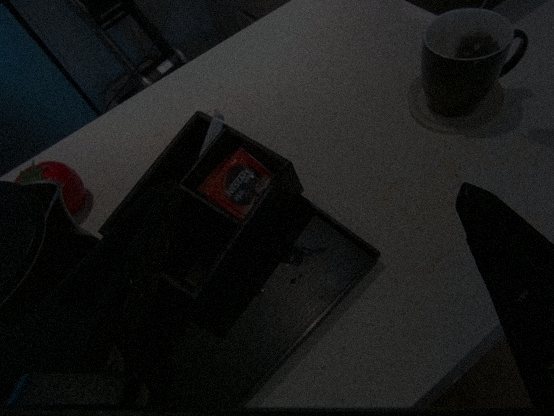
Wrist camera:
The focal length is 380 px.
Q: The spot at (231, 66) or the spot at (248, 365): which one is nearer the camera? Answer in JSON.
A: {"answer": "spot at (248, 365)"}
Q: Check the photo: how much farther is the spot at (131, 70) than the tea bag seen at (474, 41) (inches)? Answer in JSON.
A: {"answer_in": 35.7}
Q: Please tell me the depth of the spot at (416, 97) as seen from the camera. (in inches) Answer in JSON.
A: {"answer_in": 19.0}
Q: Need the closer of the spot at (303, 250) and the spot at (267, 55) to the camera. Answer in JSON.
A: {"answer": "spot at (303, 250)"}
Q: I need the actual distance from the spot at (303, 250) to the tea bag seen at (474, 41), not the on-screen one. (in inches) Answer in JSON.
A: {"answer_in": 11.4}
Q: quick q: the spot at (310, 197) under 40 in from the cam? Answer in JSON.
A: {"answer": true}
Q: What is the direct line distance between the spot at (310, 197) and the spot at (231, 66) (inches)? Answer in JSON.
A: {"answer_in": 11.4}
